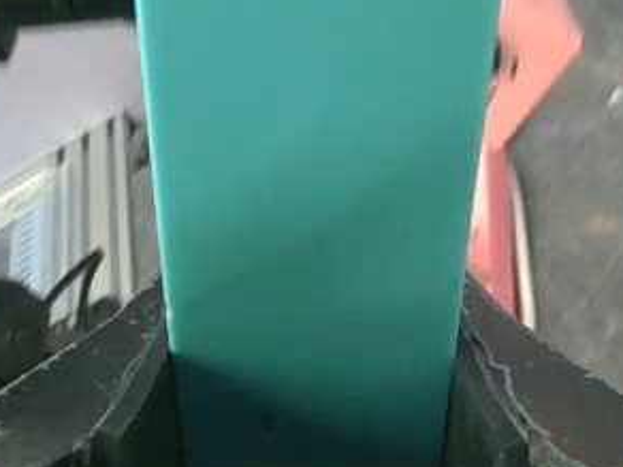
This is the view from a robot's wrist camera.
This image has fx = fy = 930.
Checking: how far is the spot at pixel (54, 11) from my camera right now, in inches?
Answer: 13 inches
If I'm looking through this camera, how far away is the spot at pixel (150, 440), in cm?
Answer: 9 centimetres
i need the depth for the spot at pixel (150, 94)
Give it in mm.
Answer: 82 millimetres
